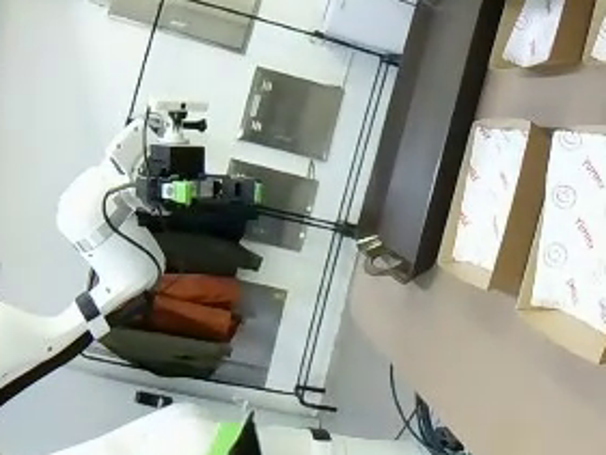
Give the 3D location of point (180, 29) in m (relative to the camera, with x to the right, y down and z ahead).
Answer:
(-0.709, -1.091, 4.253)

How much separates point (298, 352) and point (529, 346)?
4.116 meters

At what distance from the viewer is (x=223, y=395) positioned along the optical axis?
463.4 centimetres

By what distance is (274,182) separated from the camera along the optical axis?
175.53 inches

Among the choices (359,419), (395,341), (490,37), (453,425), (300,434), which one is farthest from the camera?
(359,419)

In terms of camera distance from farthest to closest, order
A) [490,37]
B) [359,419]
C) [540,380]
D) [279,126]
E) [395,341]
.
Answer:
[279,126]
[359,419]
[395,341]
[490,37]
[540,380]

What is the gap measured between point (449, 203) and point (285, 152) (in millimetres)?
3650

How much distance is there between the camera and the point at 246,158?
14.492 feet

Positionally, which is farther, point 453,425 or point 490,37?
point 490,37

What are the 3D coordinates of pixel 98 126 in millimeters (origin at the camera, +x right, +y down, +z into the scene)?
(-1158, -554, 4273)

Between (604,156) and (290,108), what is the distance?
13.053 ft

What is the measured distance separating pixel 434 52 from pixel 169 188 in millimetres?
385

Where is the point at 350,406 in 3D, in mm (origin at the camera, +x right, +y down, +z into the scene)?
(235, 948, 4078)

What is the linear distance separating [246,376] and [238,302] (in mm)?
459

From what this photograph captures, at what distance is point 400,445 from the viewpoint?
1016 millimetres

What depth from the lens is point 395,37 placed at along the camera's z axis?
4.351 m

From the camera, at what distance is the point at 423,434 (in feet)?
3.296

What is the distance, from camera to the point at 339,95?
175.05 inches

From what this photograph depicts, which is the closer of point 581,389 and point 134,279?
point 581,389

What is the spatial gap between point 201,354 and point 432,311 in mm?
3754

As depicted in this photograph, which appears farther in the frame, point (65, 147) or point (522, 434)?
point (65, 147)

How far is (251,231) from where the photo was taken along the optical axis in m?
4.488

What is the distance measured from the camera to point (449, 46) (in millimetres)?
943
